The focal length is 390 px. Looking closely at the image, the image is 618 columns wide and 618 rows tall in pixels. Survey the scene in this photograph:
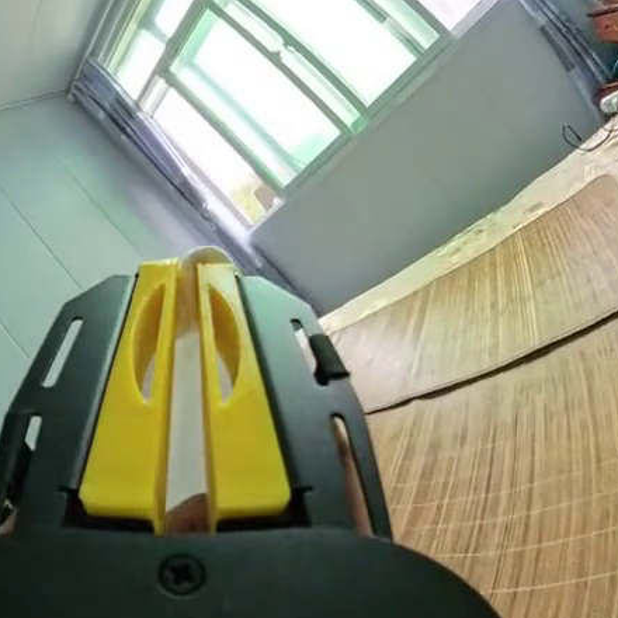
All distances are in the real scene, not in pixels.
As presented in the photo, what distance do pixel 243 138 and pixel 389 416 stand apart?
245.6 cm

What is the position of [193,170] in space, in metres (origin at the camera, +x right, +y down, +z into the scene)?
(-0.935, -1.164, 3.041)

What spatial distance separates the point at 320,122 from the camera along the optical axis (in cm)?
251.7

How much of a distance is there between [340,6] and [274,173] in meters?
1.298

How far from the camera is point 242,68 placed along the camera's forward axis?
98.25 inches

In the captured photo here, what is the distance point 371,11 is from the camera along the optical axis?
200.3 cm

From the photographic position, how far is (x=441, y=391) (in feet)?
3.338

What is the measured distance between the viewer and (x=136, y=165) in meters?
3.040

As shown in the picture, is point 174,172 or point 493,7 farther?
point 174,172

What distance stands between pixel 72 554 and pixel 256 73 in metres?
2.992

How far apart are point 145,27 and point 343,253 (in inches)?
97.94

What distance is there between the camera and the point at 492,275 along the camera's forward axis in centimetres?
128.2

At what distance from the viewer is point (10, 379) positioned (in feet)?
5.734

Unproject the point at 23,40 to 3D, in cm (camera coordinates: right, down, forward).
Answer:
(-196.7, -200.9, 189.7)

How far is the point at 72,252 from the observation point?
2.337m

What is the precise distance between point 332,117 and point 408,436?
7.026ft

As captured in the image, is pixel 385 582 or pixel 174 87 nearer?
pixel 385 582

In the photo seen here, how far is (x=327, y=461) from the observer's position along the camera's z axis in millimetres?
71

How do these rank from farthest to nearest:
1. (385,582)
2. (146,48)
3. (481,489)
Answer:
1. (146,48)
2. (481,489)
3. (385,582)

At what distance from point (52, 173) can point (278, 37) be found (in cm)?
199.2

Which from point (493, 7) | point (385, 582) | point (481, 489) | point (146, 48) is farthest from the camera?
point (146, 48)

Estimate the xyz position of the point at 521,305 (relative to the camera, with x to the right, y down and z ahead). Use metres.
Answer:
(0.595, -0.001, 1.040)

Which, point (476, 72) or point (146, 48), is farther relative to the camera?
point (146, 48)
